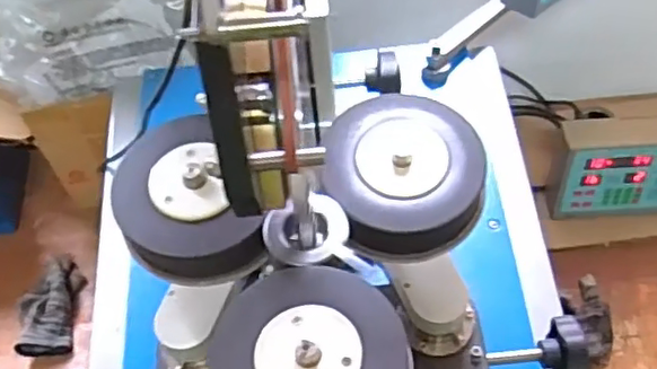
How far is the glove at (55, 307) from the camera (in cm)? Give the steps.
Edges: (59, 256), (38, 358)
True span ≈ 14.8 cm
Span in the image = √((59 − 38)² + (358 − 256)²) = 104 px
Focal length ≈ 680 px
Distance from the camera = focal length × true span ÷ span in the image = 680 × 14.8 ÷ 104 = 96.8 cm
